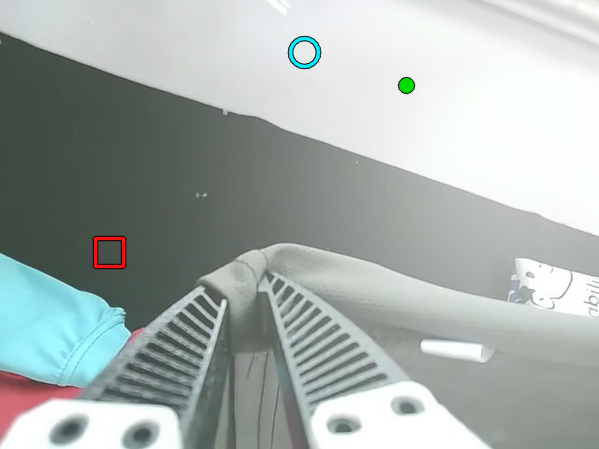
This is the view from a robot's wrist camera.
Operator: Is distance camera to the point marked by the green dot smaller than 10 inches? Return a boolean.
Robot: false
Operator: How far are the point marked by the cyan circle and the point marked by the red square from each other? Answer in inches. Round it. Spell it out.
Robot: fourteen inches
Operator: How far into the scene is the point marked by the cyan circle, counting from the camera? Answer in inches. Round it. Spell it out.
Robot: twenty-two inches
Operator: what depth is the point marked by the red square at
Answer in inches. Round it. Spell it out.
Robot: eighteen inches
